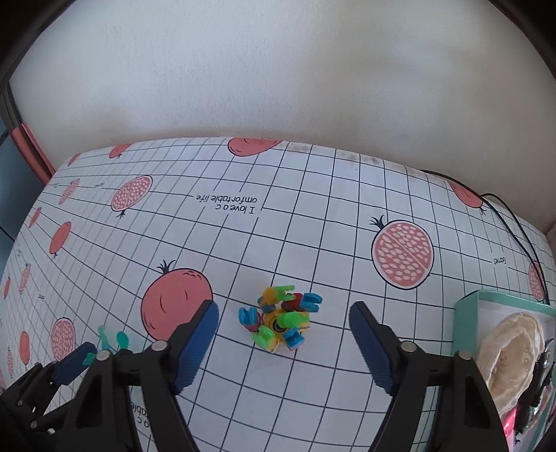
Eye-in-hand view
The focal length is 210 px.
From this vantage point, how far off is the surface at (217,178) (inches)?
Close to 8.8 in.
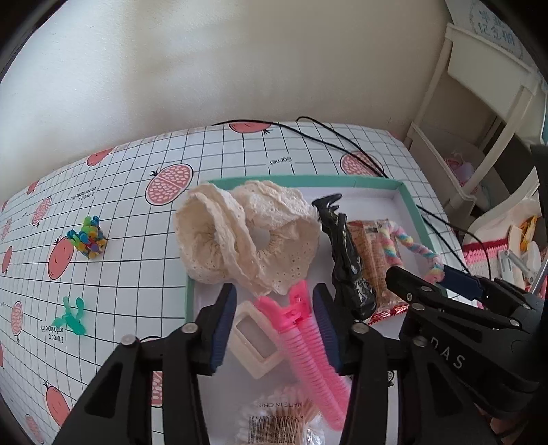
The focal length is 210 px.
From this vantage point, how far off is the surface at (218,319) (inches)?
Close to 3.3 in.
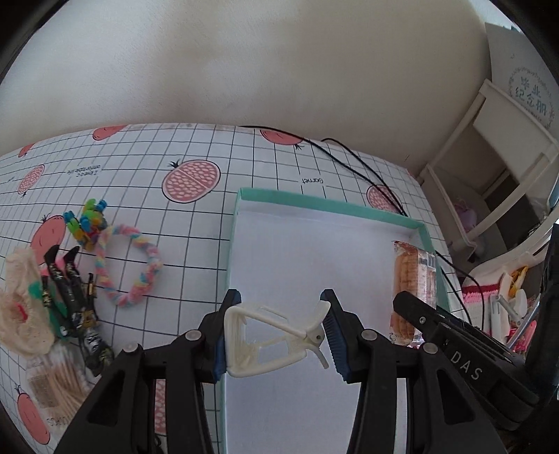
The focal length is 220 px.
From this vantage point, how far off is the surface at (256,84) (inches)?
Close to 11.3 in.
